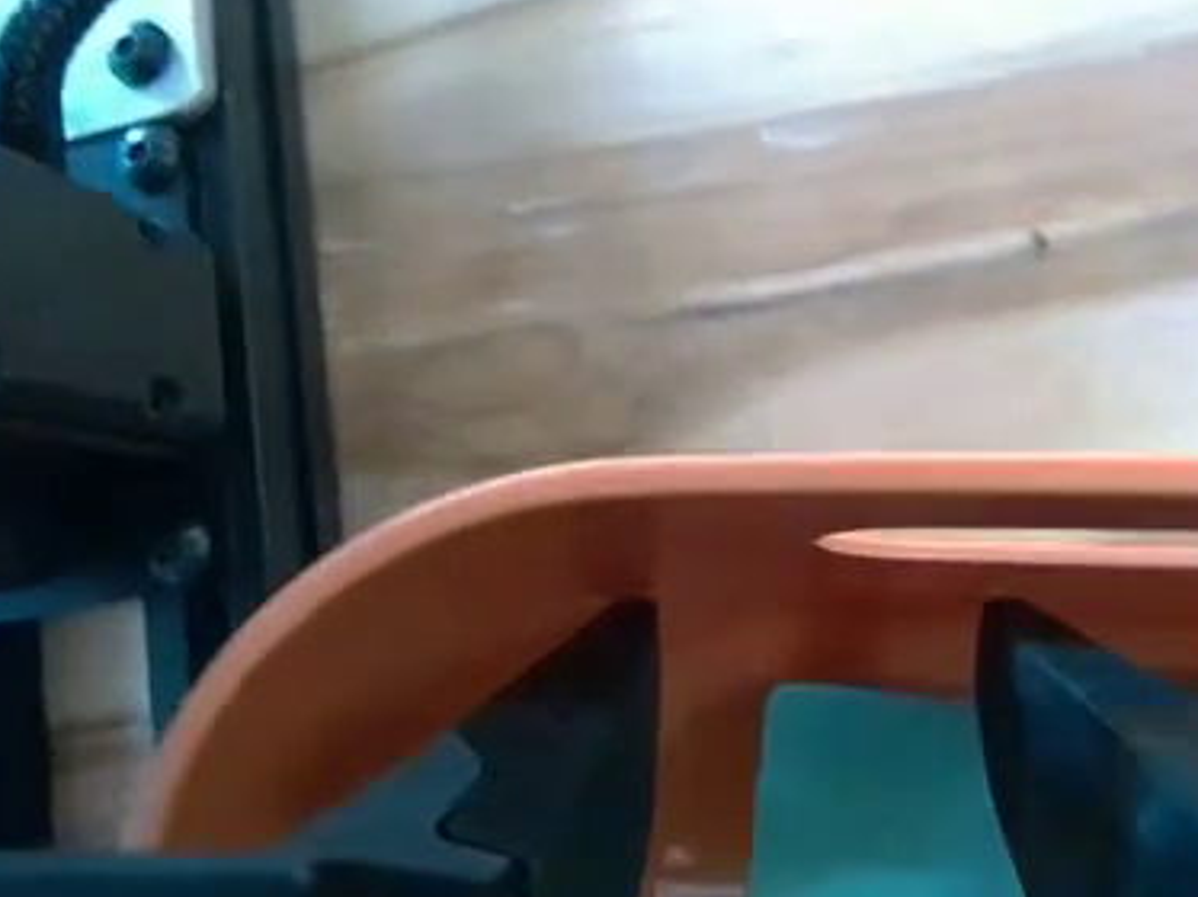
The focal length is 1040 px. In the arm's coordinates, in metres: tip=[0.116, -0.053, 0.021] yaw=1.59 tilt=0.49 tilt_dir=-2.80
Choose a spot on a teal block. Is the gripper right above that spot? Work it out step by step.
Teal block: pixel (882, 834)
Going straight down, the gripper lands at: (842, 641)
Error right in the image ≈ 0.006 m
Error up in the image ≈ -0.021 m
Image right, in the arm's axes = (cos(yaw), sin(yaw)) = (cos(1.59), sin(1.59)) = (-0.019, 1.000)
Image up, in the arm's axes = (-sin(yaw), cos(yaw)) = (-1.000, -0.019)
Move = error right × image right + error up × image up = 0.006 × (-0.019, 1.000) + (-0.021) × (-1.000, -0.019) = (0.021, 0.006) m
Goal = tip + move = (0.116, -0.053) + (0.021, 0.006) = (0.137, -0.047) m
Distance to move = √(0.021² + 0.006²) = 0.022 m
Lined up (within 0.02 m)? 0.022 ≥ 0.02, so no
